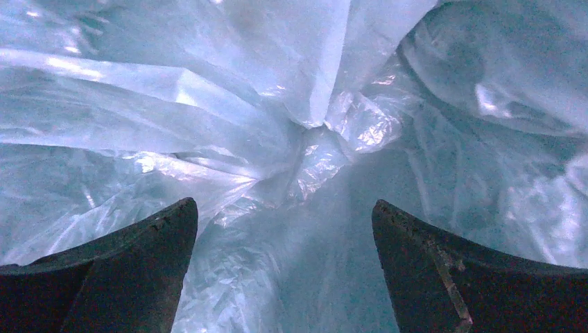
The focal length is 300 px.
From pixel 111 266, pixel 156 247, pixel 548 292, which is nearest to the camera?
pixel 548 292

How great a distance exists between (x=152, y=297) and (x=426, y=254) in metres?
0.090

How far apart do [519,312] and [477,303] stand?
0.011 meters

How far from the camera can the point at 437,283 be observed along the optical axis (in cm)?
8.5

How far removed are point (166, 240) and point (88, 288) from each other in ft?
0.140

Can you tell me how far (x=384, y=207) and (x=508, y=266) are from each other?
68 millimetres

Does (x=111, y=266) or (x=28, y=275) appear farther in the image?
(x=111, y=266)

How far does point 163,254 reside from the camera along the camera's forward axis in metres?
0.109

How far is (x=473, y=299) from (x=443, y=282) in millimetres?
13

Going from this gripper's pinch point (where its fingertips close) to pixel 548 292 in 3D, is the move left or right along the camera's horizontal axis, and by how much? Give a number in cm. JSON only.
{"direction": "right", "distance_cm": 4.6}

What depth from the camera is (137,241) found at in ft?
0.297

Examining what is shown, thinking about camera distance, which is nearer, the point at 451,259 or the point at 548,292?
the point at 548,292

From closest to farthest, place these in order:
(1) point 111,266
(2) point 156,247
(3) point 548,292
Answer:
(3) point 548,292, (1) point 111,266, (2) point 156,247

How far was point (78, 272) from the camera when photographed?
65 millimetres

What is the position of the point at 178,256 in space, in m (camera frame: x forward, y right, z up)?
(0.122, -0.045, -0.036)

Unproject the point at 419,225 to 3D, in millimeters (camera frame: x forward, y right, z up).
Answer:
(103, 46, -20)

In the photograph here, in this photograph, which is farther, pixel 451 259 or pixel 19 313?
pixel 451 259

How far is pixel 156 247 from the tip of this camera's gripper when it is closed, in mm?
64

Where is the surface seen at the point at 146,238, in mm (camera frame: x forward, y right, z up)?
(96, -46, -22)

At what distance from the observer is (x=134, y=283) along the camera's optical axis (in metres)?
0.088

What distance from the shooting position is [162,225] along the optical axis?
0.108 meters

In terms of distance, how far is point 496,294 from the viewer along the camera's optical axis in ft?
0.199

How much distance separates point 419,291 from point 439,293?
1.4 cm

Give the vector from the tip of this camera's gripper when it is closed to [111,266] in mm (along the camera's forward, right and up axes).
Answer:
(-73, -44, -7)

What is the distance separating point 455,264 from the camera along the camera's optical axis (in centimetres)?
7.6

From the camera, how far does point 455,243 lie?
89mm
